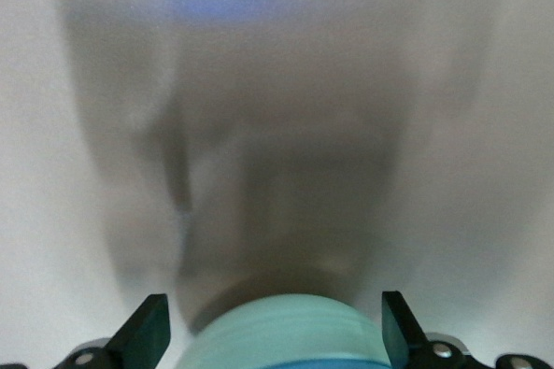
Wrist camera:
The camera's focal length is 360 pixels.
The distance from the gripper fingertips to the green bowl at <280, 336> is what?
approx. 1.9 cm
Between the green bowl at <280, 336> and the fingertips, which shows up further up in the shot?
the fingertips
